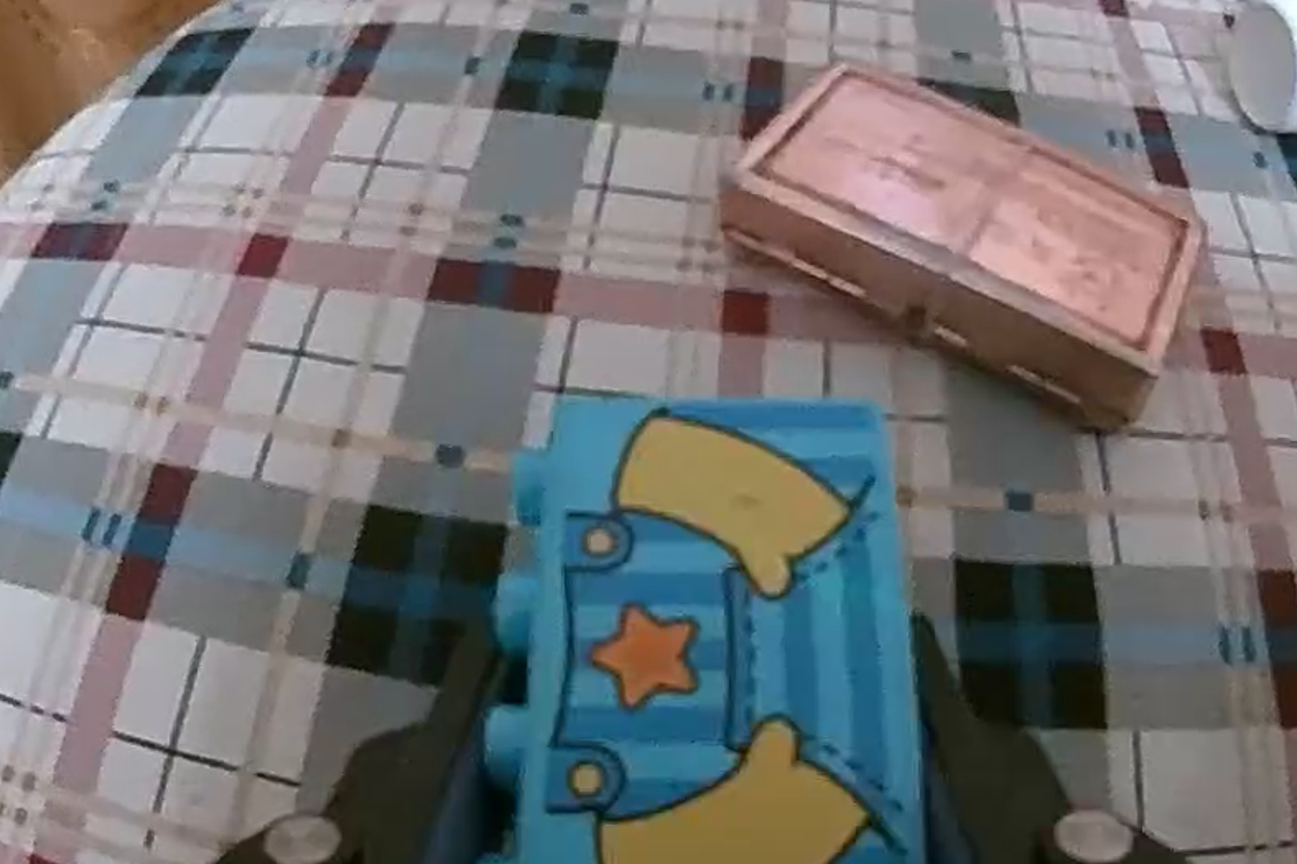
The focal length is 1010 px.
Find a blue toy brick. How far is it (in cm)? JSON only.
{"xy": [710, 754], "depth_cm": 9.0}
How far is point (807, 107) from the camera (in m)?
0.164
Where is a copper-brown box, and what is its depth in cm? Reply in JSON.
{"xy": [975, 234], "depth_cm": 14.7}
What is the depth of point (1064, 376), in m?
0.141
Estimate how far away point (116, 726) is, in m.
0.114
